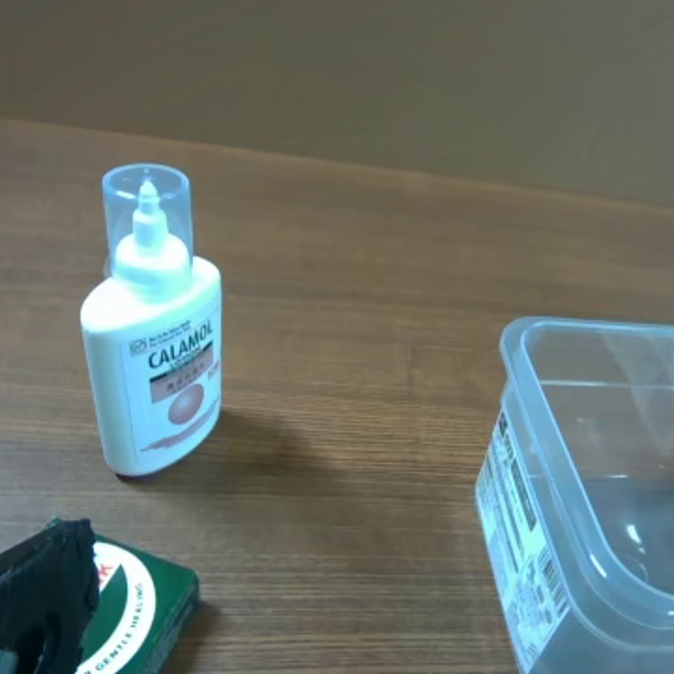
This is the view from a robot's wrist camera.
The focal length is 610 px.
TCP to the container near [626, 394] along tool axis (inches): 6.8
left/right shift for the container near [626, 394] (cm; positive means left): -10.9
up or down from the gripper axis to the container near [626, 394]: down
